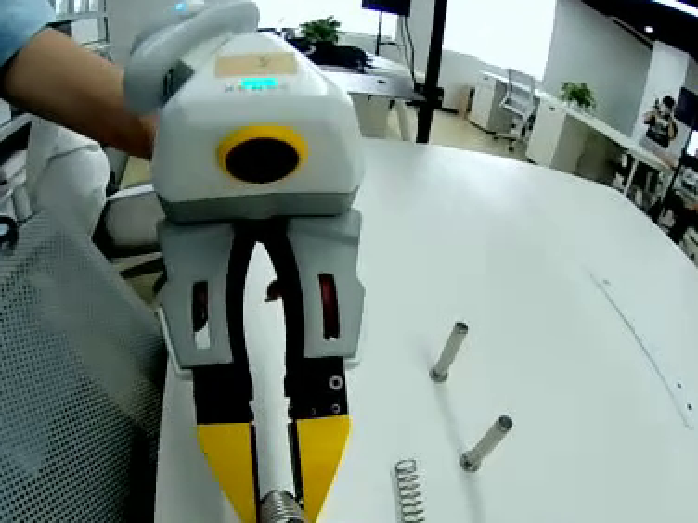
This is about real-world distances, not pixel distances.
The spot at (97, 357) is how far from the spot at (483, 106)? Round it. Around 4.79 metres.
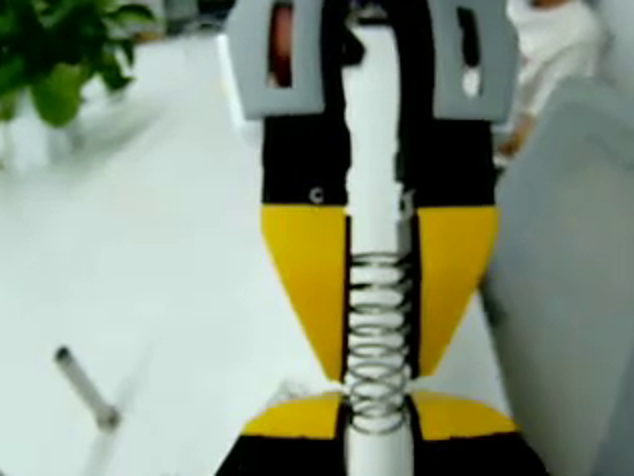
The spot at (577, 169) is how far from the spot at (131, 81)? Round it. Around 0.60 metres.
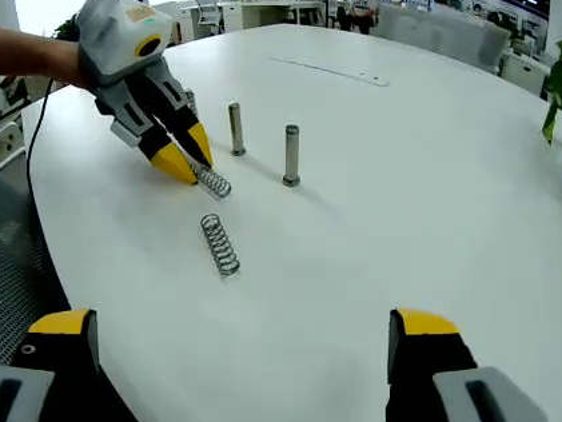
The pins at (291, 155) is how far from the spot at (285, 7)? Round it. Around 4.30 metres.
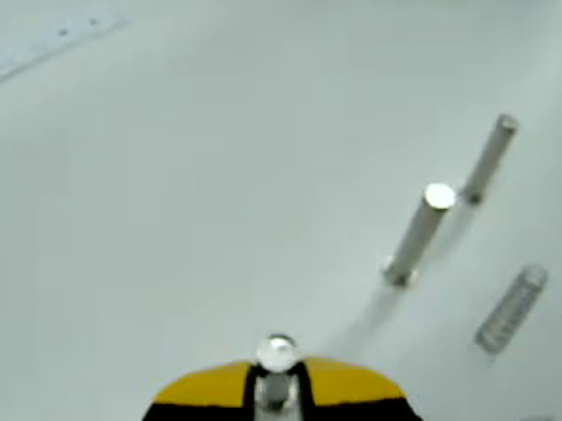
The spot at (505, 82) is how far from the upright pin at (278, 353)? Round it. Around 0.33 metres.
